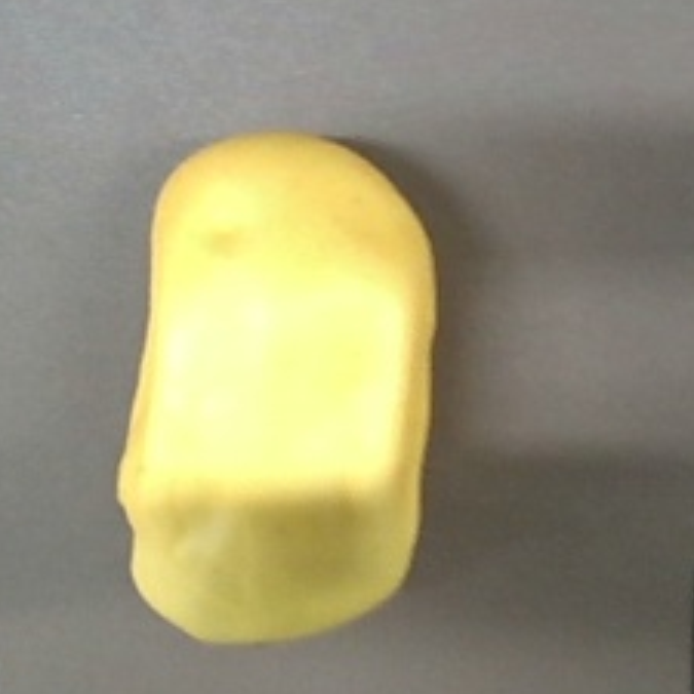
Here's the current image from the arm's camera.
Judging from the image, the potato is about 82 millimeters long.
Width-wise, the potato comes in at 48 millimeters.
